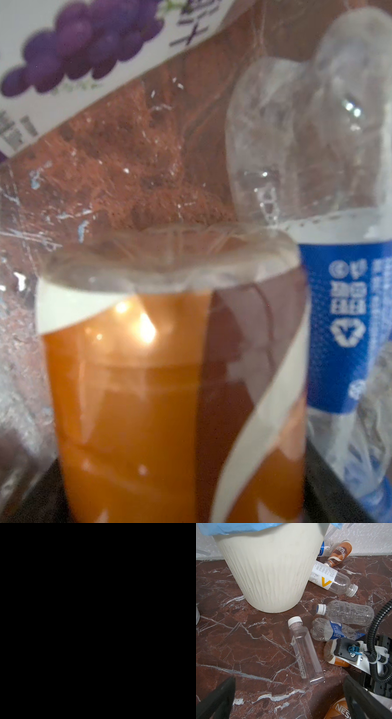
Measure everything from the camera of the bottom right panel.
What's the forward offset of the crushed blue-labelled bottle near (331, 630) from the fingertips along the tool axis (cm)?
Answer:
19.1 cm from the fingertips.
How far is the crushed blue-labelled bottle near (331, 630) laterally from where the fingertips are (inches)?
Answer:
4.6 in to the right.
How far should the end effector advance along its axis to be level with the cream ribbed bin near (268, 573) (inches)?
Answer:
That'd be 6.6 in.
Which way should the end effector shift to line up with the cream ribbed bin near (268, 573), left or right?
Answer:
For the cream ribbed bin near (268, 573), it's left.
